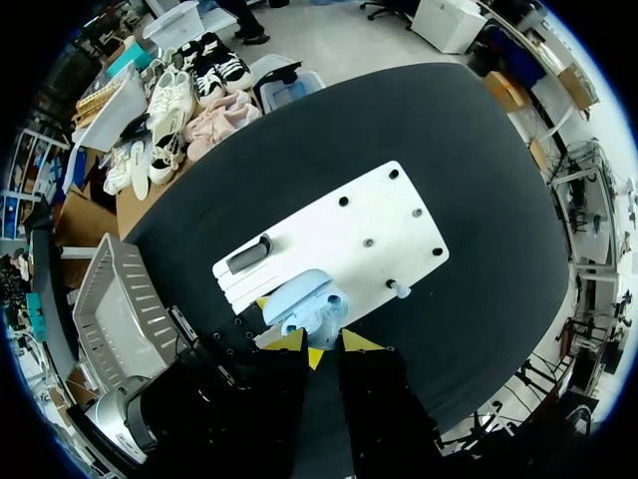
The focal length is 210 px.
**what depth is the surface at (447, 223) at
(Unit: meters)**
0.270 m or so.

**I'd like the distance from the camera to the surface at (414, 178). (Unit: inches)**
Around 10.7 in.

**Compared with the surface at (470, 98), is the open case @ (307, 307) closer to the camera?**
yes

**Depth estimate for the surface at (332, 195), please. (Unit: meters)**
0.263 m or so.

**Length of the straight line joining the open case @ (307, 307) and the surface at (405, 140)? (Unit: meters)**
~0.285 m

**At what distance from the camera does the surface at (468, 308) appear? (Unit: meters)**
0.269 m, roughly.

